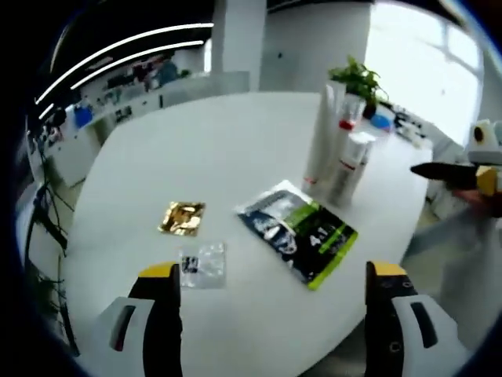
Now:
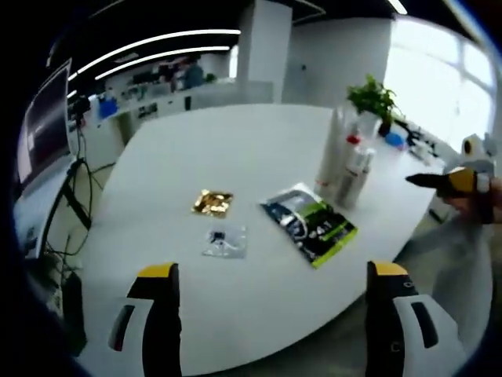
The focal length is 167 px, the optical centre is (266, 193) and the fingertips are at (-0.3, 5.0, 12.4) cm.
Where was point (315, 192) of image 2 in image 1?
[303, 191]
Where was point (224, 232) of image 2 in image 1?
[197, 255]
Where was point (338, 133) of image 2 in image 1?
[329, 118]
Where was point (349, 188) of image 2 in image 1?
[344, 183]
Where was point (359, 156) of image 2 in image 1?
[356, 146]
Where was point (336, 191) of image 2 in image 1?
[328, 187]
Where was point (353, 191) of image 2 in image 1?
[349, 186]
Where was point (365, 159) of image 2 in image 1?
[364, 148]
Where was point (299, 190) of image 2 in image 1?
[284, 190]
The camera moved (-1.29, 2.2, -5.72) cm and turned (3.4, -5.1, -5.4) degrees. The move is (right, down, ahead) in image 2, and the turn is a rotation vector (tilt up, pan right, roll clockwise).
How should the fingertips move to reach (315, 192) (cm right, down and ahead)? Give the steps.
Same point in image 1: (303, 191)
Lens distortion: small
Corrected for the turn = (303, 191) rotated by (-3.4, 5.1, 5.4) degrees = (319, 205)
Parallax in y = 205 - 192 = 13 px
Pixels from centre = 205 - 193 = 12 px
Depth = (focal length * move down - pixels from centre * move ahead) / parallax = (167 * 2.2 - 12 * (-5.72)) / 13 = (367.4 - (-68.64)) / 13 = 436.04 / 13 = 33.5 cm
Right of the camera ≈ 10.2 cm
Down from the camera ≈ -0.3 cm
From the fingertips = (right, down, depth) - fingertips = (10.2, -0.3, 33.5) - (-0.3, 5.0, 12.4) = (10.5, -5.3, 21.1) cm
Is that point where the fingertips would close? no
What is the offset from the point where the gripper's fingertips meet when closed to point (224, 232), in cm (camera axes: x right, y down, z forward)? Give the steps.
Same point in image 1: (197, 255)
Lens distortion: too large to triangulate
Depth by eye ≈ 25.1 cm
Right of the camera ≈ -6.6 cm
Down from the camera ≈ 6.1 cm
From the fingertips = (right, down, depth) - fingertips = (-6.6, 6.1, 25.1) - (-0.3, 5.0, 12.4) = (-6.3, 1.1, 12.7) cm
Is that point where the fingertips would close? no
